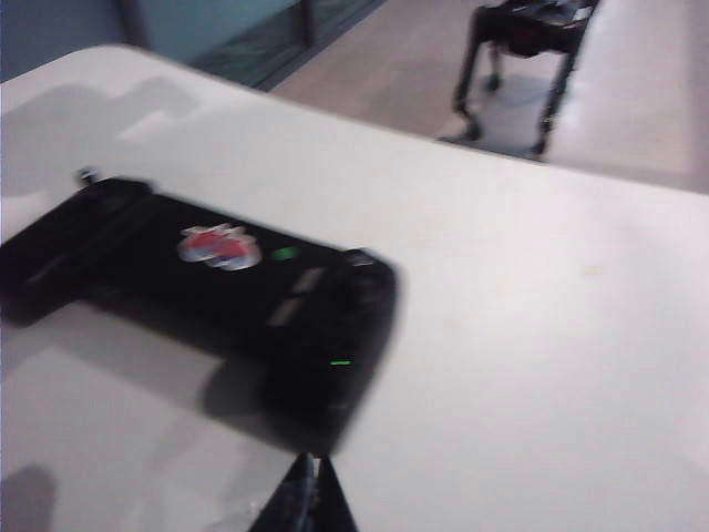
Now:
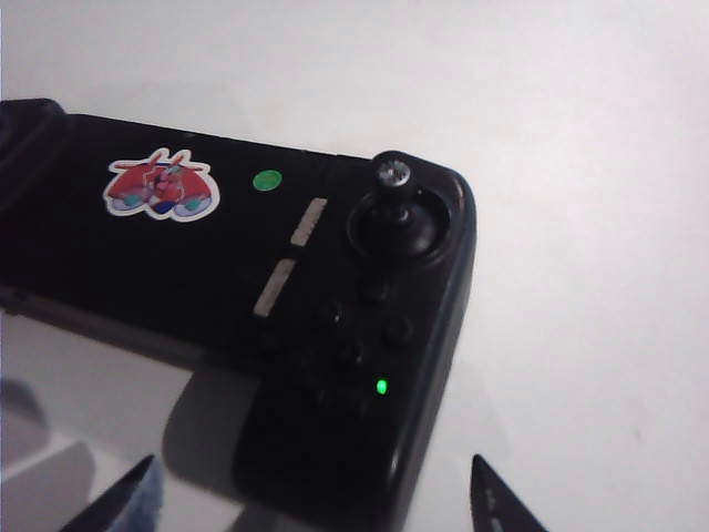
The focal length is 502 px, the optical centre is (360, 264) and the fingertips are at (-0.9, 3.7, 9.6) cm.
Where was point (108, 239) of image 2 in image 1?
[180, 274]
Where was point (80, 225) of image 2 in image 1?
[163, 263]
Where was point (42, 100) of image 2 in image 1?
[142, 183]
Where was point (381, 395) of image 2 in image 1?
[335, 365]
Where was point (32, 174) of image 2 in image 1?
[134, 227]
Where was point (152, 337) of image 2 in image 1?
[209, 330]
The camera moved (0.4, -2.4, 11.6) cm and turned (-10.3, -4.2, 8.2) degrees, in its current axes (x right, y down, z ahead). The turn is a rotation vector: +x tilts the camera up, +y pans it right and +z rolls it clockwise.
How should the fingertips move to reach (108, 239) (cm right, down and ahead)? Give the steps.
Same point in image 1: (180, 274)
Lens distortion: small
Corrected for the turn = (180, 274) rotated by (10.3, 4.2, -8.2) degrees = (216, 207)
Shift in x = 216 − 108 = 108 px
Pixels from centre = 216 − 360 = -144 px
Depth = (focal length × move right − pixels from centre × move ahead) ÷ shift = (502 × 0.4 − (-144) × 11.6) ÷ 108 = (200.8 − (-1670.4)) ÷ 108 = 1871.2 ÷ 108 = 17.3 cm
Right of the camera = (x − centre x) × depth ÷ focal length = (108 − 360) × 17.3 ÷ 502 = -8.7 cm
Down from the camera = (y − centre y) × depth ÷ focal length = (239 − 264) × 17.3 ÷ 502 = -0.9 cm
Offset = (right, down, depth) − fingertips = (-8.7, -0.9, 17.3) − (-0.9, 3.7, 9.6) = (-7.8, -4.6, 7.7) cm
Between the fingers? no
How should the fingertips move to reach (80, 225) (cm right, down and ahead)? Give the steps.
Same point in image 1: (163, 263)
Lens distortion: small
Corrected for the turn = (163, 263) rotated by (10.3, 4.2, -8.2) degrees = (198, 199)
Shift in x = 198 − 80 = 118 px
Pixels from centre = 198 − 360 = -162 px
Depth = (focal length × move right − pixels from centre × move ahead) ÷ shift = (502 × 0.4 − (-162) × 11.6) ÷ 118 = (200.8 − (-1879.2)) ÷ 118 = 2080 ÷ 118 = 17.6 cm
Right of the camera = (x − centre x) × depth ÷ focal length = (80 − 360) × 17.6 ÷ 502 = -9.8 cm
Down from the camera = (y − centre y) × depth ÷ focal length = (225 − 264) × 17.6 ÷ 502 = -1.4 cm
Offset = (right, down, depth) − fingertips = (-9.8, -1.4, 17.6) − (-0.9, 3.7, 9.6) = (-8.9, -5.1, 8.0) cm
Between the fingers? no
